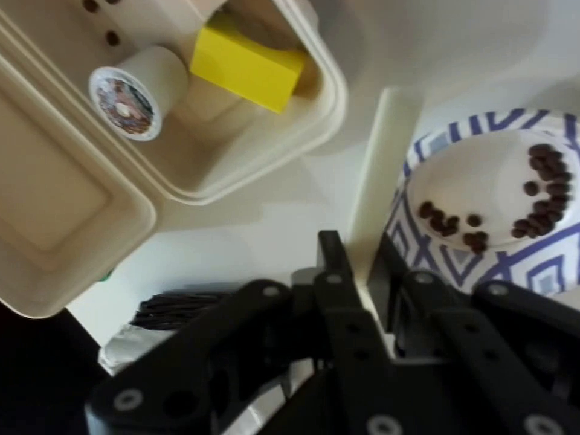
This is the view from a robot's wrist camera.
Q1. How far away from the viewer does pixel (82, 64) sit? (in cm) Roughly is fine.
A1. 28 centimetres

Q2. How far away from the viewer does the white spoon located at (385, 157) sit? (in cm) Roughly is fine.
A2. 15 centimetres

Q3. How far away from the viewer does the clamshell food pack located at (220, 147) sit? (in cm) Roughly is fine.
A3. 32 centimetres

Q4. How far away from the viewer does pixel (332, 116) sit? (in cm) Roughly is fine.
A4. 25 centimetres

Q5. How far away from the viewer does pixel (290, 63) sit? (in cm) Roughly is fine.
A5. 25 centimetres

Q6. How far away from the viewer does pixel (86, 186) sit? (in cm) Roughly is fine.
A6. 33 centimetres

